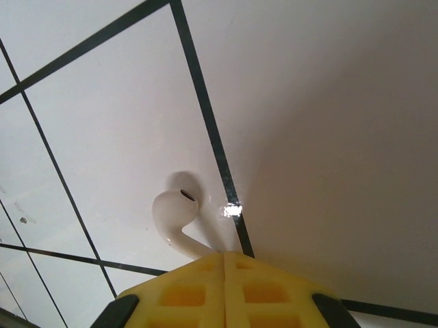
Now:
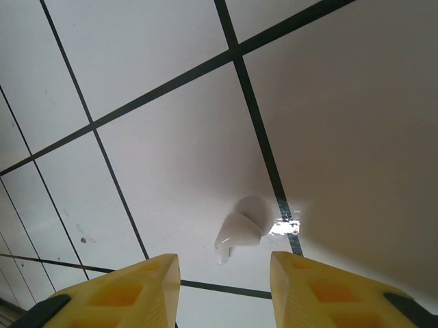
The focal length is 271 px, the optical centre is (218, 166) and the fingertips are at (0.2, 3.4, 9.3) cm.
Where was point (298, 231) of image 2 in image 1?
[244, 214]
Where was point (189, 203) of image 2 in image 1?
[128, 180]
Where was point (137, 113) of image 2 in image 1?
[67, 71]
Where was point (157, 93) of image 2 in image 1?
[88, 45]
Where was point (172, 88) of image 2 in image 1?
[105, 39]
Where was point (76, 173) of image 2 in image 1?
[8, 143]
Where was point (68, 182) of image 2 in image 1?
[0, 154]
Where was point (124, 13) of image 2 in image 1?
out of view
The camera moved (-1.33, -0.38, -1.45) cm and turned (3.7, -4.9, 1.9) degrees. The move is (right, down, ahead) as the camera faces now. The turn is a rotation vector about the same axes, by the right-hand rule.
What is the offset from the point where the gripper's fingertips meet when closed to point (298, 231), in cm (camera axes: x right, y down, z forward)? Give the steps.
Match in image 1: (244, 214)
Lens distortion: small
With the camera's turn undone = (244, 214) rotated by (-3.7, 4.9, -1.9) degrees = (270, 232)
Shift in x = 270 − 298 = -28 px
Pixels from centre = 270 − 218 = 52 px
Depth = (focal length × move right − pixels from centre × move ahead) / shift = (271 × (-1.33) − 52 × (-1.45)) / (-28) = (-360.43 − (-75.4)) / (-28) = -285.03 / (-28) = 10.2 cm
Right of the camera = (x − centre x) × depth / focal length = (298 − 218) × 10.2 / 271 = 3.0 cm
Down from the camera = (y − centre y) × depth / focal length = (231 − 166) × 10.2 / 271 = 2.4 cm
Offset = (right, down, depth) − fingertips = (3.0, 2.4, 10.2) − (0.2, 3.4, 9.3) = (2.8, -1.0, 0.9) cm
If I closed now, would that point be between the fingertips? maybe
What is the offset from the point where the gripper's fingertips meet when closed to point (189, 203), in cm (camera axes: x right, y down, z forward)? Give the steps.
Match in image 1: (128, 180)
Lens distortion: small
With the camera's turn undone = (128, 180) rotated by (-3.7, 4.9, -1.9) degrees = (153, 200)
Shift in x = 153 − 189 = -36 px
Pixels from centre = 153 − 218 = -65 px
Depth = (focal length × move right − pixels from centre × move ahead) / shift = (271 × (-1.33) − (-65) × (-1.45)) / (-36) = (-360.43 − 94.25) / (-36) = -454.68 / (-36) = 12.6 cm
Right of the camera = (x − centre x) × depth / focal length = (189 − 218) × 12.6 / 271 = -1.3 cm
Down from the camera = (y − centre y) × depth / focal length = (203 − 166) × 12.6 / 271 = 1.7 cm
Offset = (right, down, depth) − fingertips = (-1.3, 1.7, 12.6) − (0.2, 3.4, 9.3) = (-1.5, -1.7, 3.3) cm
If I closed now, would that point be between the fingertips? no
